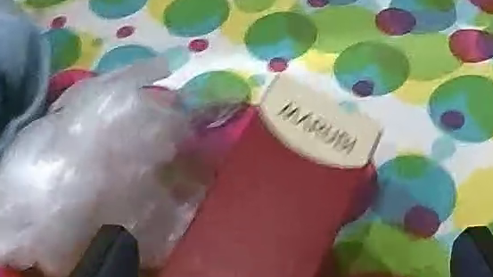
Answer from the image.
Suppose the left side of the image were blacked out. Would the cream end cap at (x=322, y=124) be hidden?
a) yes b) no
b
If an object sitting exactly at the photo's centre swapped places with the cream end cap at (x=322, y=124), which way would the cream end cap at (x=322, y=124) move, right or left?
a) left b) right
a
